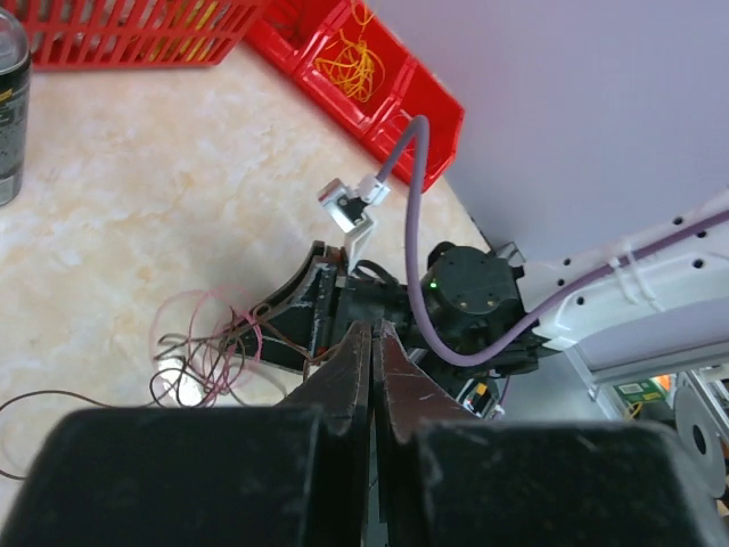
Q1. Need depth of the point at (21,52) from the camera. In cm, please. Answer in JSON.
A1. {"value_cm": 24.2}

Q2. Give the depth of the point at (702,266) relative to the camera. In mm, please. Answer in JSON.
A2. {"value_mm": 316}

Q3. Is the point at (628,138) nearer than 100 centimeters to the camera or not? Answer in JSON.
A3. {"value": true}

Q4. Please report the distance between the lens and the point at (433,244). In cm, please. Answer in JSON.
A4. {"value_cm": 66.9}

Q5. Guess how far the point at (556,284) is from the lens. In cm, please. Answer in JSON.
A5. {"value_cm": 36.7}

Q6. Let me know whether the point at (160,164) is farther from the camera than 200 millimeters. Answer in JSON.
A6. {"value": true}

